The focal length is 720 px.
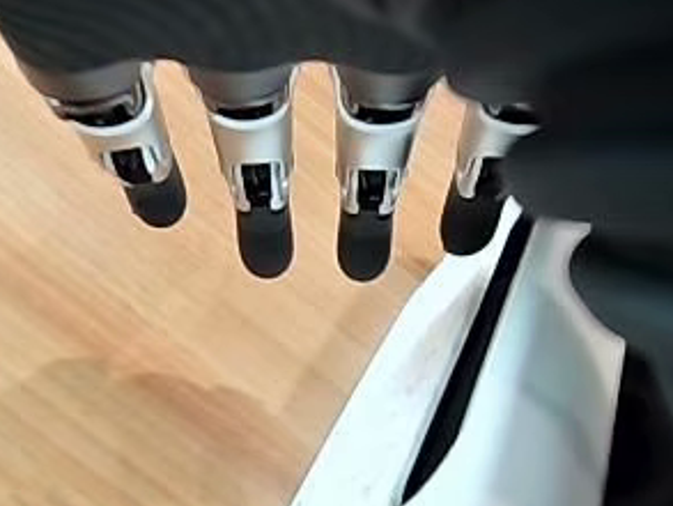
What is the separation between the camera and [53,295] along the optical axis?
23.2cm

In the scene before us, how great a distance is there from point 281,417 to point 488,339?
142mm

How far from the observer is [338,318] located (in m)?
0.284

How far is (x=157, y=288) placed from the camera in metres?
0.253

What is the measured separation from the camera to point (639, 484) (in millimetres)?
94

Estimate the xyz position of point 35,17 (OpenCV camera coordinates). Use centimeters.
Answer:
(-3.4, -2.6, 8.6)

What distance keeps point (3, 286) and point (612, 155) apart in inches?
8.16

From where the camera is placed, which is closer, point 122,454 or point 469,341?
point 469,341

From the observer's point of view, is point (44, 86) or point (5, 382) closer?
point (44, 86)

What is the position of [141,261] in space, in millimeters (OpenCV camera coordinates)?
(-69, 3, 257)

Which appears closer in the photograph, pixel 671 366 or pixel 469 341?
pixel 671 366

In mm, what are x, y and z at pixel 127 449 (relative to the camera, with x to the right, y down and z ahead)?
(-63, 60, 211)

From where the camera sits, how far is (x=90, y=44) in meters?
0.090

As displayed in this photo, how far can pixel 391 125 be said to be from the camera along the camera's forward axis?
0.134m

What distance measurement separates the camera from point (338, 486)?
0.170 m

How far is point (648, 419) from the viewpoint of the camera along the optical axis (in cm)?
9.6

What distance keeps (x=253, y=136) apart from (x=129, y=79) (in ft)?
0.134

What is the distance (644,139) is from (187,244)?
0.733ft

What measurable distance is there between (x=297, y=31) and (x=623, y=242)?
0.142 feet

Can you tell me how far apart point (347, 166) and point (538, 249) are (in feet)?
0.164

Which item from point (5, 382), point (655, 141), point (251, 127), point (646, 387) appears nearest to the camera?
point (655, 141)

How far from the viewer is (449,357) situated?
15.0cm

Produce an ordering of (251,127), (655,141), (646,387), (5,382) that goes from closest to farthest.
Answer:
1. (655,141)
2. (646,387)
3. (251,127)
4. (5,382)
